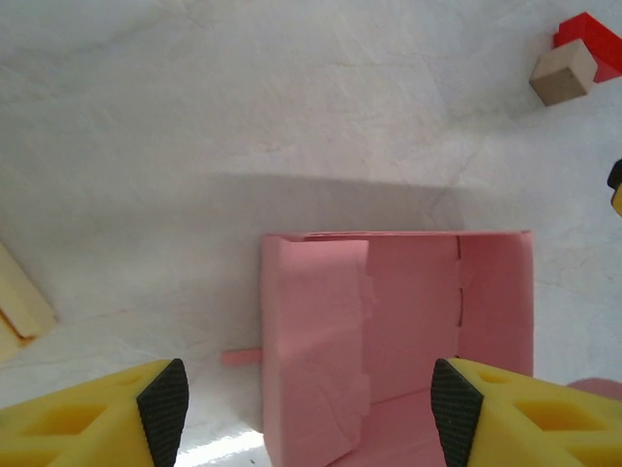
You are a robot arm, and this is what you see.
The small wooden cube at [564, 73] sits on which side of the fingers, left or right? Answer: Hmm, right.
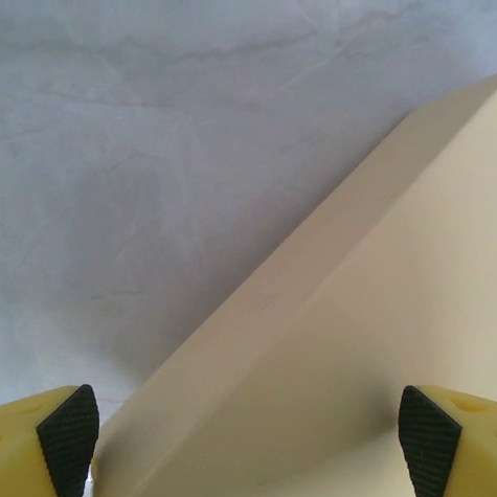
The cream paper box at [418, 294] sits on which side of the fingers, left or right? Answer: Hmm, right.
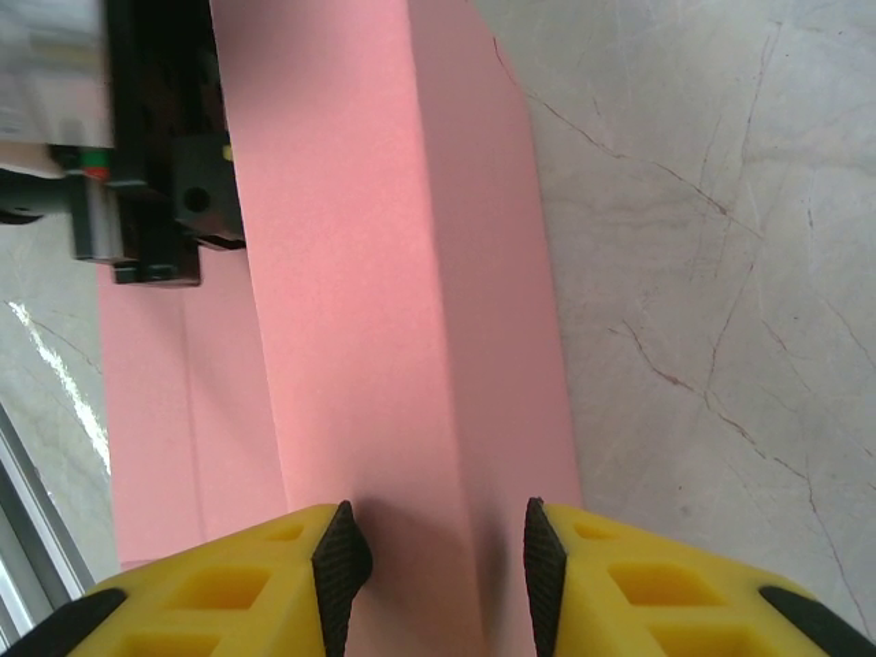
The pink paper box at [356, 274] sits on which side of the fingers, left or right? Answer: Hmm, left.
